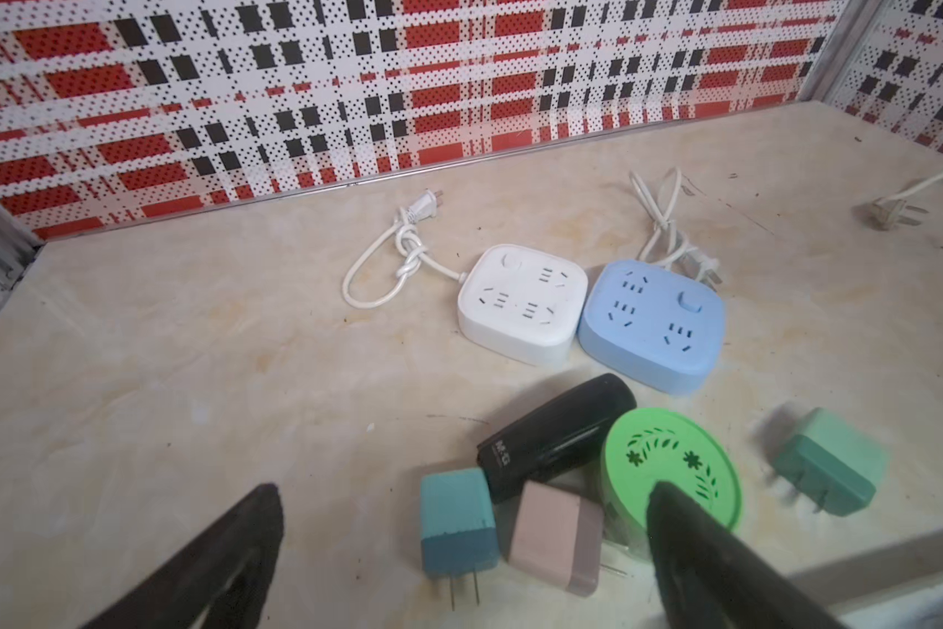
<question>Which side of the teal plug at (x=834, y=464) is the inner side, facing the green round lid, in the image, left or right?</question>
<answer>left</answer>
<question>In the camera image, the green round lid is present on which side of the teal plug: left or right?</question>
<answer>left</answer>
